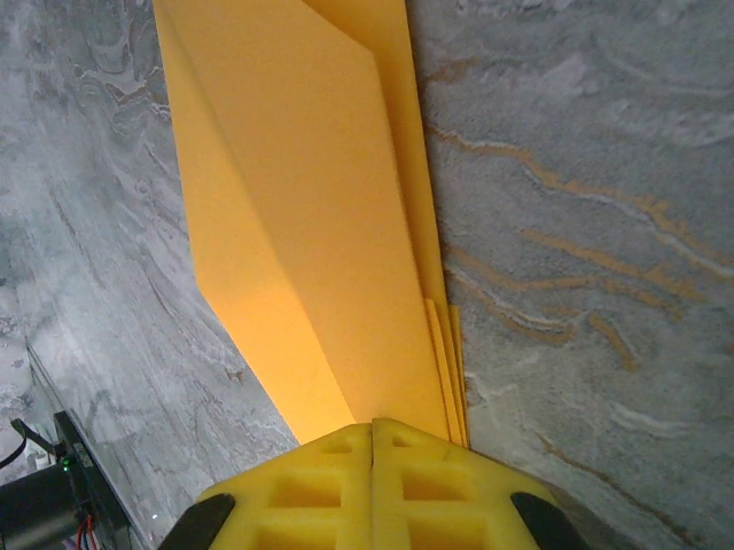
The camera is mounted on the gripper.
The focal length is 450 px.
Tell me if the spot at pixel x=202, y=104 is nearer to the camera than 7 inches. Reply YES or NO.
YES.
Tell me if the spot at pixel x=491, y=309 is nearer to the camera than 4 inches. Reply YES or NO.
YES.
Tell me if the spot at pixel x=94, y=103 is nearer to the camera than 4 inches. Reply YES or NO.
NO.
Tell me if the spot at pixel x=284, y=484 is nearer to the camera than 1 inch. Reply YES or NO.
NO.
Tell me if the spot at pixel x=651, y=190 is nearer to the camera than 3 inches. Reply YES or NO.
YES.
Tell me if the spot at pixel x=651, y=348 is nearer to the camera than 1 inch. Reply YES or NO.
NO.
